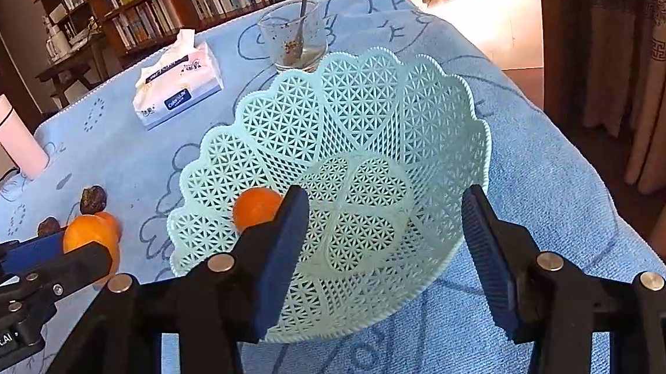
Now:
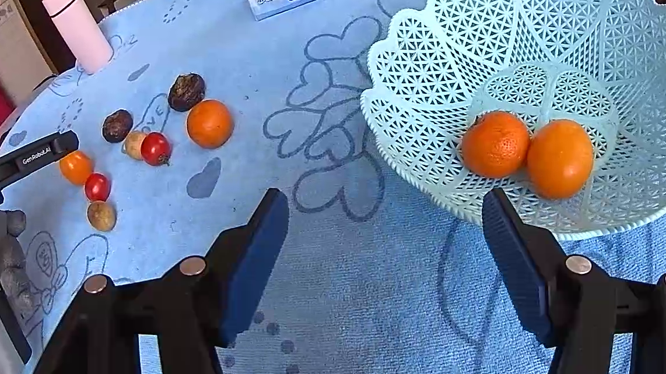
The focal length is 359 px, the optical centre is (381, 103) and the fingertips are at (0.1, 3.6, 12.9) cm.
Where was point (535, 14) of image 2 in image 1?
[339, 106]
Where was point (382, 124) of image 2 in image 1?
[186, 237]
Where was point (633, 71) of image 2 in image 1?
[430, 150]
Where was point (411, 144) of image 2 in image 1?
[213, 250]
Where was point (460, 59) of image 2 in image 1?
[272, 162]
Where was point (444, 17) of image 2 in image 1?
[253, 126]
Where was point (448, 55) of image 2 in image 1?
[260, 160]
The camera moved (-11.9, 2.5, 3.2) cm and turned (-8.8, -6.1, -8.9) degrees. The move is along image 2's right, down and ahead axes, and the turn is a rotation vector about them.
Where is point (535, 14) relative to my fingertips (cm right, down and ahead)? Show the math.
Same point in image 1: (339, 106)
Lens distortion: too large to triangulate
Depth: about 25.7 cm
Right of the camera: about 12.0 cm
Down from the camera: about -7.0 cm
Offset = (right, down, depth) - fingertips = (12.0, -7.0, 25.7) - (0.1, 3.6, 12.9) = (11.9, -10.6, 12.8) cm
If I closed now, would that point be between the fingertips? no
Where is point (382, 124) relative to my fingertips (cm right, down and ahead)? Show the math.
Same point in image 1: (186, 237)
Lens distortion: too large to triangulate
Depth: about 19.4 cm
Right of the camera = (x - centre x) * depth / focal length = (382 - 381) * 19.4 / 359 = 0.1 cm
Down from the camera = (y - centre y) * depth / focal length = (124 - 103) * 19.4 / 359 = 1.1 cm
Offset = (right, down, depth) - fingertips = (0.1, 1.1, 19.4) - (0.1, 3.6, 12.9) = (0.0, -2.5, 6.5) cm
If I closed now, would that point be between the fingertips? no
